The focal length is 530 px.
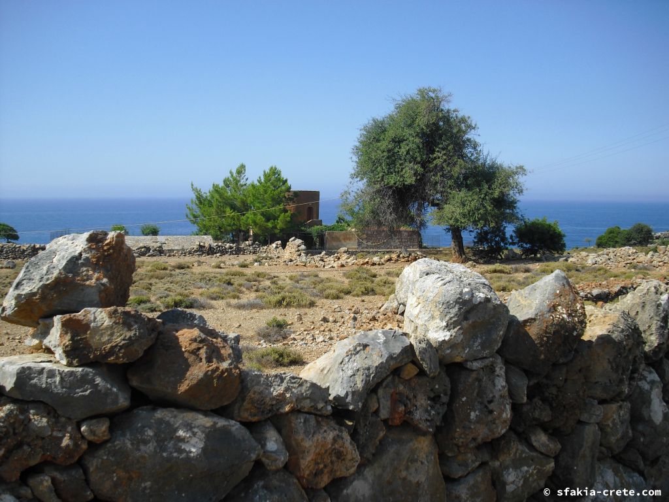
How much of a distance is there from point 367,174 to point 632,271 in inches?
540

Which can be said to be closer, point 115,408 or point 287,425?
point 115,408

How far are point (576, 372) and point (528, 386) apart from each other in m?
0.60

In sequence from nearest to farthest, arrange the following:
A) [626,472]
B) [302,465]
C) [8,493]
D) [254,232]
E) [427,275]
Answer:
[8,493] < [302,465] < [427,275] < [626,472] < [254,232]

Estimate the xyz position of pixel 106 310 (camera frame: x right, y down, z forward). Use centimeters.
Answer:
(-150, 39, 345)

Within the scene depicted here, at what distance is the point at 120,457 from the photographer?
340 cm

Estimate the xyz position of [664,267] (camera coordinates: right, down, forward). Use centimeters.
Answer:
(1327, 67, 2119)

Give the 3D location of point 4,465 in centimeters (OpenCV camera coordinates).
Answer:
(-194, 126, 309)

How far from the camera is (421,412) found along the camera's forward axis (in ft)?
15.7

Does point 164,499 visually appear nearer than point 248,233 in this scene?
Yes

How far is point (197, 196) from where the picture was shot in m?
40.7

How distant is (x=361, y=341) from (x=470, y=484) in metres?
1.91

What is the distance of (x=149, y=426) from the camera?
350 cm

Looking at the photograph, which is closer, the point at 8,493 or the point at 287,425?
the point at 8,493

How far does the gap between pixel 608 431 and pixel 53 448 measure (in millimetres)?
5684

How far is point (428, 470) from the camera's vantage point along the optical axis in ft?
15.9

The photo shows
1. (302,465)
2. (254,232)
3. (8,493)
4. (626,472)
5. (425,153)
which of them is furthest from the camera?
(254,232)

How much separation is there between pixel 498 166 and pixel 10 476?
92.2 ft

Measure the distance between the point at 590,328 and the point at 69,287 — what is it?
5.41 metres

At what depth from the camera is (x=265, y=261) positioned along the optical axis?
89.8 ft

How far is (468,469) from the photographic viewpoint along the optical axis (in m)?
5.15

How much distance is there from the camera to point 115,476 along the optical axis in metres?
3.38

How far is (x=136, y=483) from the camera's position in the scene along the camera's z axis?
136 inches
